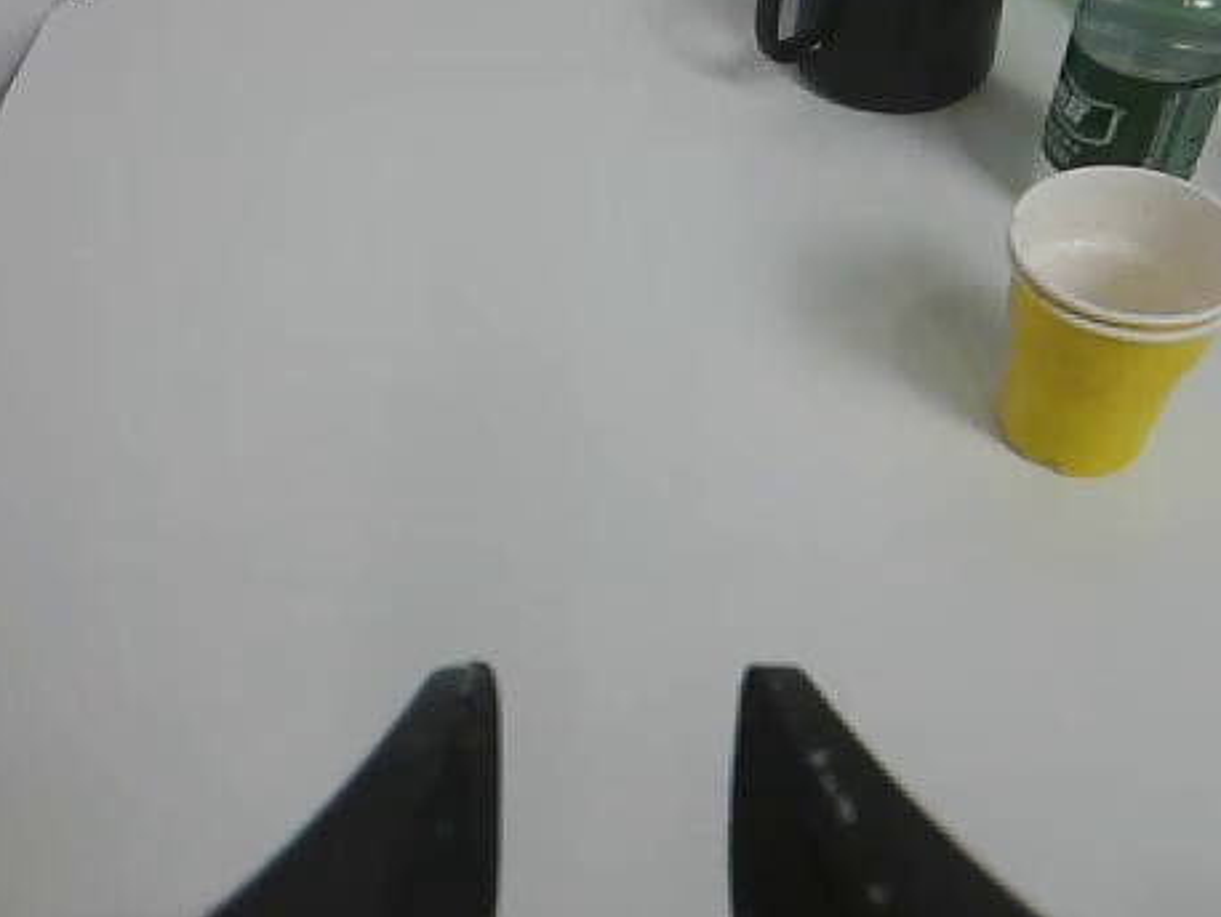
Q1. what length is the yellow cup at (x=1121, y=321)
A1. 9.8 centimetres

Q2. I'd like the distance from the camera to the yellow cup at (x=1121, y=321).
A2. 38.3 centimetres

